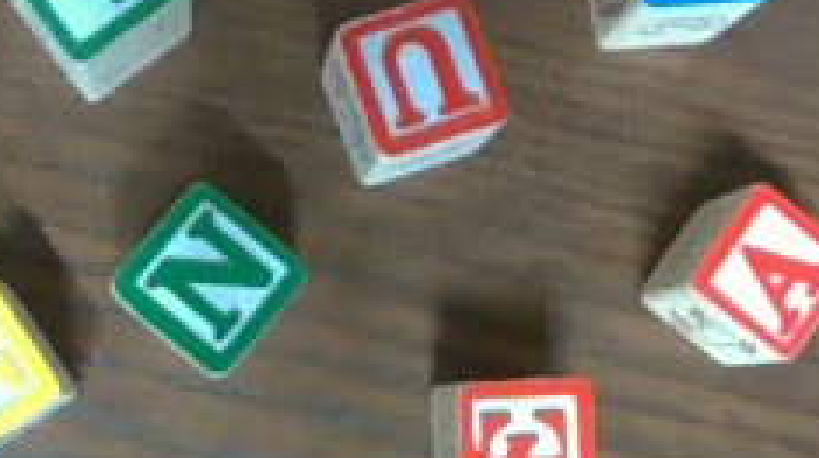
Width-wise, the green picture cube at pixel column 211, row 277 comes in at 30 millimeters.
